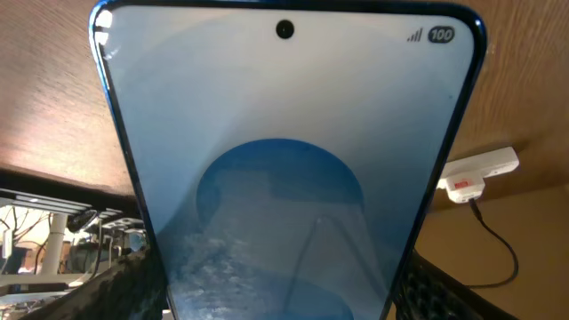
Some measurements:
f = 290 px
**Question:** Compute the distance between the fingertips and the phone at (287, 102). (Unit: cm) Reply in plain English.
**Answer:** Distance from the claw tips to the phone is estimated at 5.7 cm.

